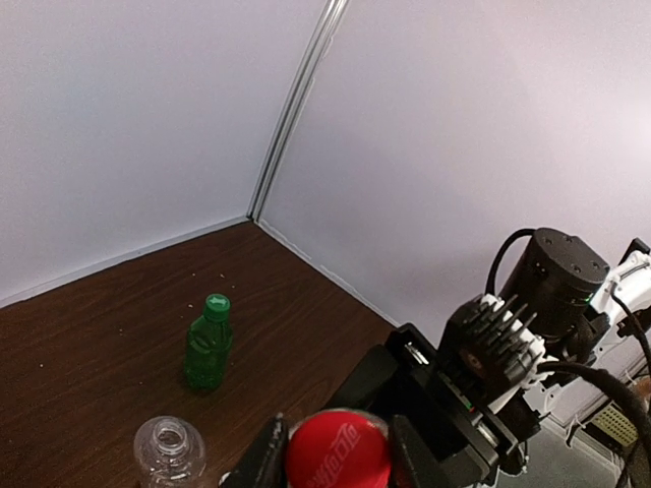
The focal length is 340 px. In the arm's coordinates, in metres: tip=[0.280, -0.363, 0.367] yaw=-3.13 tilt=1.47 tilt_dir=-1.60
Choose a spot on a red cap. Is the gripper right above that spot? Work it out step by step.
Red cap: pixel (337, 448)
Where the gripper would land: (338, 431)
Gap right in the image ≈ -0.003 m
Gap up in the image ≈ -0.010 m
Image right, in the arm's axes = (cos(yaw), sin(yaw)) = (cos(-3.13), sin(-3.13)) = (-1.000, -0.012)
Image up, in the arm's axes = (-sin(yaw), cos(yaw)) = (0.012, -1.000)
Move = gap right * image right + gap up * image up = -0.003 * (-1.000, -0.012) + (-0.010) * (0.012, -1.000) = (0.003, 0.010) m
Target = tip + move = (0.280, -0.363) + (0.003, 0.010) = (0.283, -0.353) m
Distance to move = sqrt(0.003^2 + 0.010^2) = 0.010 m
Lined up (within 0.02 m)? 0.010 < 0.02, so yes
